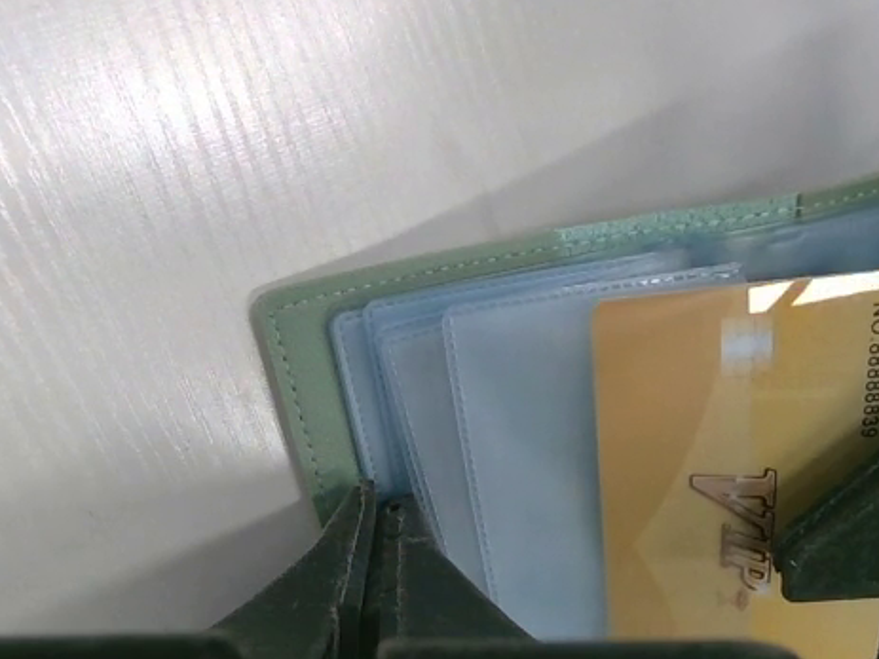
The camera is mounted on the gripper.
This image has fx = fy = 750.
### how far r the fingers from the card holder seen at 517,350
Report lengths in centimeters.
4.1 centimetres.

